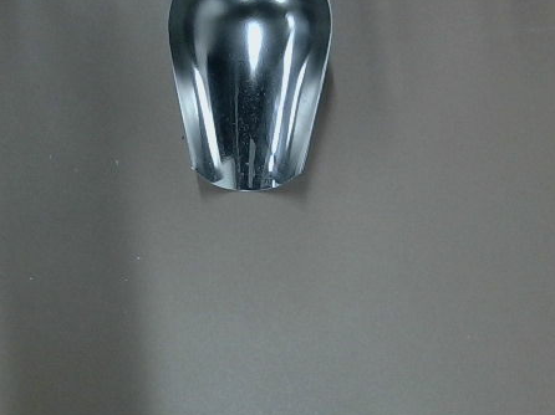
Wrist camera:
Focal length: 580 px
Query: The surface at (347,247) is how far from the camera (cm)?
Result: 37.6 centimeters
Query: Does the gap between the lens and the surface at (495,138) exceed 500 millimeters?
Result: No
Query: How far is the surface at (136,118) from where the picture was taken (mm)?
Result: 366 millimeters
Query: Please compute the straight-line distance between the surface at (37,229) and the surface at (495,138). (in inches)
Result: 11.9 inches
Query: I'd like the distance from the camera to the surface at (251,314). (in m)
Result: 0.374 meters
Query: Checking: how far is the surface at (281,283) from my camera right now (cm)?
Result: 37.4 centimeters
